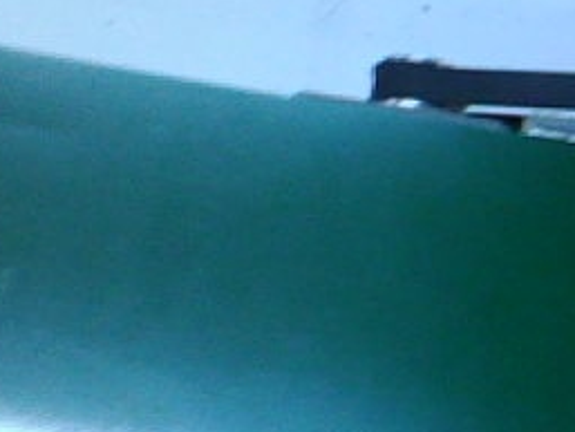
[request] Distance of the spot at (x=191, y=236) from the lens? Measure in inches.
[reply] Approximately 9.2 inches.
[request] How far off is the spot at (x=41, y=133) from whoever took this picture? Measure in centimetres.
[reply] Estimated at 24.4 centimetres.
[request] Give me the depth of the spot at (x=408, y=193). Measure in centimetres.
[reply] Estimated at 23.0 centimetres.
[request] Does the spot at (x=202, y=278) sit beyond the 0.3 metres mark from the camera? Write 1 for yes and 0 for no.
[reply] 0
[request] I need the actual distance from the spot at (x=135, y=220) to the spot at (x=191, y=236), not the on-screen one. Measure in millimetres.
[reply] Close to 12 millimetres.
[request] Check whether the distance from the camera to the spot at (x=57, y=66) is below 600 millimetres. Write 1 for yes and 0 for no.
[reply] 1
